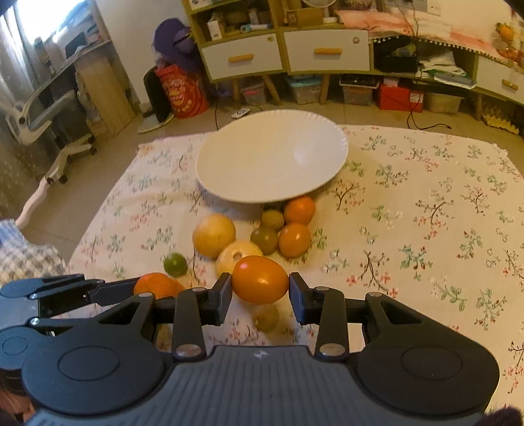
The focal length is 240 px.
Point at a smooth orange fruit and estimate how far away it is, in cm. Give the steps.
Pixel: (299, 210)
Edges: (284, 209), (315, 210)
Apparent size = √((315 - 284)² + (210 - 209)²) = 31 px
Actual size ≈ 3.4 cm
Distance from the camera = focal length · actual size / apparent size = 240 · 3.4 / 31 = 26.3 cm
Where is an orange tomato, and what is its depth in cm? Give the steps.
Pixel: (259, 280)
Edges: (260, 256), (260, 304)
Apparent size = 304 - 256 = 48 px
Actual size ≈ 2.8 cm
Distance from the camera = focal length · actual size / apparent size = 240 · 2.8 / 48 = 14.0 cm
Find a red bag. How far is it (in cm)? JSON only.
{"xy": [182, 87], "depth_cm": 116.0}
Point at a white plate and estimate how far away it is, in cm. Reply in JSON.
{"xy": [279, 154], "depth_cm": 36.4}
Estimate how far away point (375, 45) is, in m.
0.733
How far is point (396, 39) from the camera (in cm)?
66.8
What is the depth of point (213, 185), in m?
0.301
